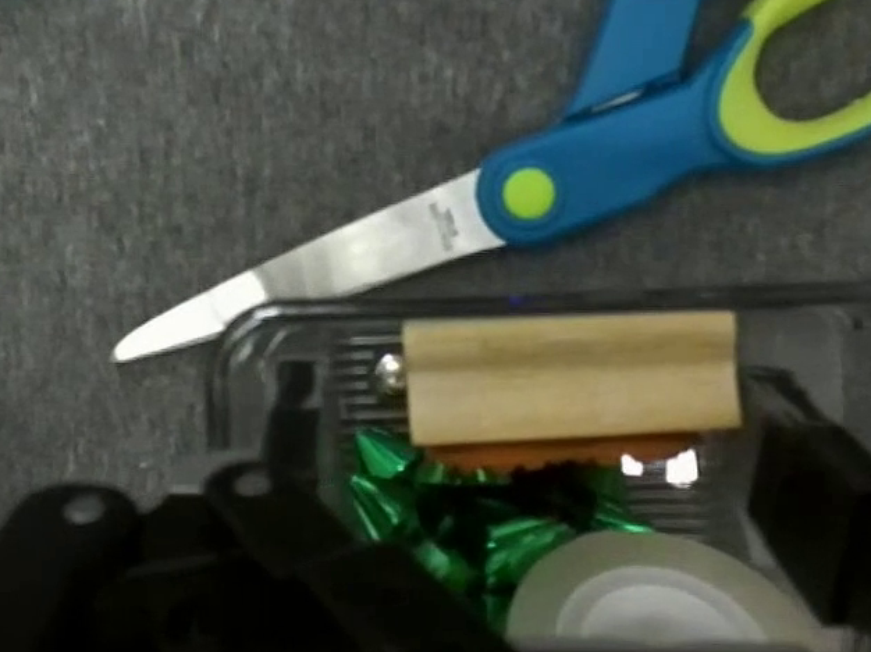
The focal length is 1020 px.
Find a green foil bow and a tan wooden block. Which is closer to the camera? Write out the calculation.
Green foil bow: pixel (494, 534), depth ≈ 19.4 cm
Tan wooden block: pixel (572, 378), depth ≈ 16.2 cm
Compare the depths: 16.2 < 19.4
Closer: tan wooden block
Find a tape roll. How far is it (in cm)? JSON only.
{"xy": [661, 598], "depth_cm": 17.4}
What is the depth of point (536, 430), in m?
0.162
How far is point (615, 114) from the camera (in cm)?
19.4
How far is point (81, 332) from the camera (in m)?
0.220
